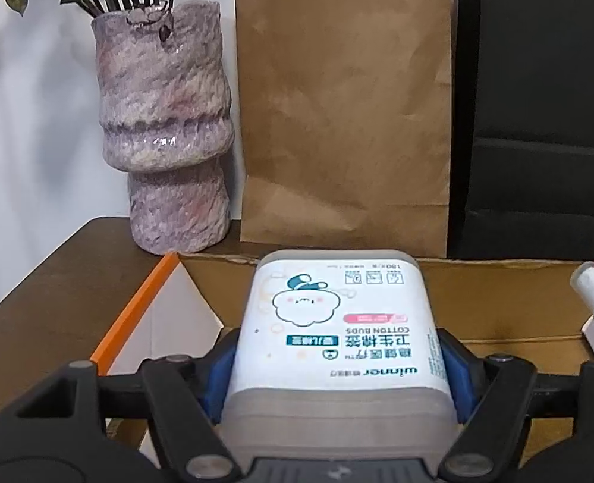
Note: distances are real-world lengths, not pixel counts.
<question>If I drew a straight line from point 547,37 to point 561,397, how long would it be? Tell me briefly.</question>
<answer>It comes to 321 mm.</answer>
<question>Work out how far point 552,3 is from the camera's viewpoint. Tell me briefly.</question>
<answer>277 mm, roughly.</answer>
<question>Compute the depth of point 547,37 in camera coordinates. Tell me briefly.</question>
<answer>Around 290 mm.</answer>
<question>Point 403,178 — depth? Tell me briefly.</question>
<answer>Somewhere near 399 mm.</answer>
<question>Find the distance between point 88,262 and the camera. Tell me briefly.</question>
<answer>Somewhere near 440 mm.</answer>
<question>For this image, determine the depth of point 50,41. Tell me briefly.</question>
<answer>475 mm or so.</answer>
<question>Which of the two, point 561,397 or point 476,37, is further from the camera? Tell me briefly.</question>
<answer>The more distant is point 476,37.</answer>
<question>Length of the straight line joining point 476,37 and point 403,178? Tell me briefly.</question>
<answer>147 mm or so.</answer>
